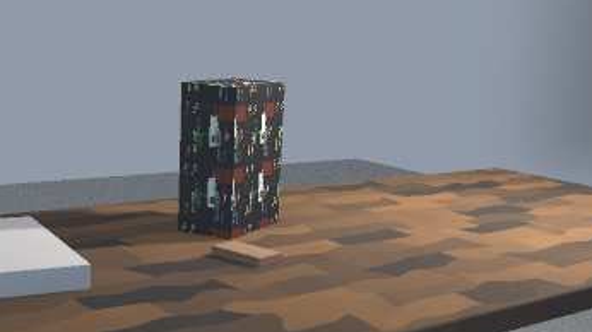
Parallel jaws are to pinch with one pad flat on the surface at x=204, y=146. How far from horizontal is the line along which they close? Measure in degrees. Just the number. 0
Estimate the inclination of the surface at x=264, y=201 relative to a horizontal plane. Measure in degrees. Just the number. 90
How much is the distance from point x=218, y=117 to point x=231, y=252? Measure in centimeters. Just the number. 19.1
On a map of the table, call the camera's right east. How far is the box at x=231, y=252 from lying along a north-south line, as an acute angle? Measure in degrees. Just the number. 51
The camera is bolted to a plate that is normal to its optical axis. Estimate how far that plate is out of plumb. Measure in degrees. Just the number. 9
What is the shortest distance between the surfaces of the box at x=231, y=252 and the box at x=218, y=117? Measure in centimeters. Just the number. 4.6
